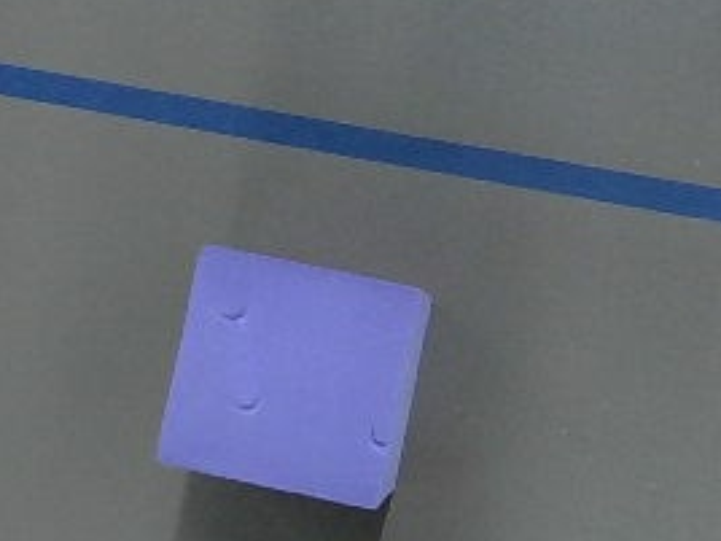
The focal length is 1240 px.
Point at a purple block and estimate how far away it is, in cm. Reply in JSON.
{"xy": [289, 397], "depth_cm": 32.1}
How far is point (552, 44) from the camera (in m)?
0.375
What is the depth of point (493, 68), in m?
0.376
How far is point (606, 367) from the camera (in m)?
0.372
